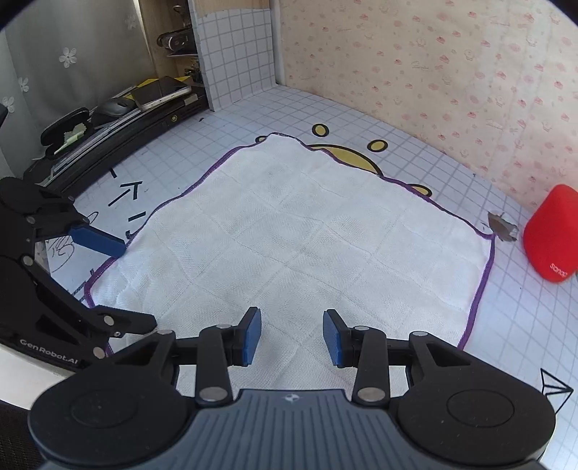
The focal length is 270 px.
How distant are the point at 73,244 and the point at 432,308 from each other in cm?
35.5

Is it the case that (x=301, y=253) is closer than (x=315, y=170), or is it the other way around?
(x=301, y=253)

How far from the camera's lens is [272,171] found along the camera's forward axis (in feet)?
0.874

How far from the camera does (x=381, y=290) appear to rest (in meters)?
0.189

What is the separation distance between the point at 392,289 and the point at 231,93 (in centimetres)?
36.5

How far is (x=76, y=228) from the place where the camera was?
158 mm

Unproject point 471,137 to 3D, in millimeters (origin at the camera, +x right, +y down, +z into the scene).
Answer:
(215, -136, 249)

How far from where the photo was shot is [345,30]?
257 mm

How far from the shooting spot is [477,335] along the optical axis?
164mm

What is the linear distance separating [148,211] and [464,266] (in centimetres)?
30.4

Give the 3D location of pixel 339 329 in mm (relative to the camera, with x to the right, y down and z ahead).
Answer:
(20, 33, 109)

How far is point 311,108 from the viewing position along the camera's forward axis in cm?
35.1

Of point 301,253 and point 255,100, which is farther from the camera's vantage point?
point 255,100

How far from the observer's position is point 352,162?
0.276 metres

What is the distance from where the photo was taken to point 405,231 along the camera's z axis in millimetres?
220

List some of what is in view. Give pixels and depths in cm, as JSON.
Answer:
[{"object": "towel", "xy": [289, 231], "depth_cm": 22.4}]

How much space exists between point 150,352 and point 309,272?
0.457ft

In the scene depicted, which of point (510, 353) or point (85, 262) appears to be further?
point (85, 262)
